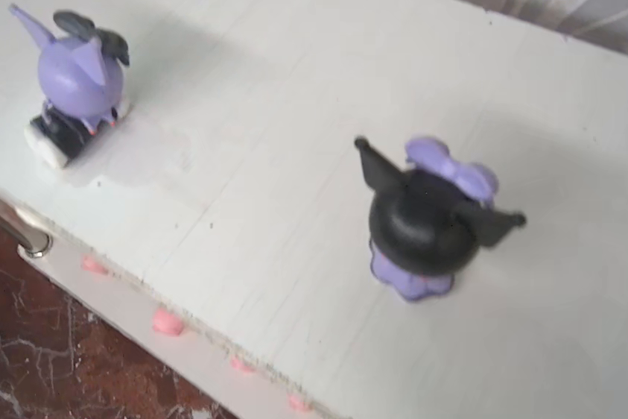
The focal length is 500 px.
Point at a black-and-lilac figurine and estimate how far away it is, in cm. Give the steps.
Position in the image: (437, 217)
Endpoints: (435, 138), (452, 283)
Span in the image = sqrt((452 - 435)^2 + (283 - 138)^2) = 146 px
Physical span: about 4.3 cm
Distance from the camera = focal length * physical span / span in the image = 500 * 4.3 / 146 = 14.7 cm
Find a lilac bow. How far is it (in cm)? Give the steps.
Position in the image: (427, 152)
Endpoints: (408, 142), (496, 192)
Span in the image = sqrt((496 - 408)^2 + (192 - 142)^2) = 101 px
Physical span: about 3.0 cm
Distance from the camera = focal length * physical span / span in the image = 500 * 3.0 / 101 = 14.9 cm
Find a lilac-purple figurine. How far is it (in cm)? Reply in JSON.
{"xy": [85, 59], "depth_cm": 20.4}
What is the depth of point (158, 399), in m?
0.527
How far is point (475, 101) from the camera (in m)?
0.226
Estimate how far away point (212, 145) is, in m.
0.227
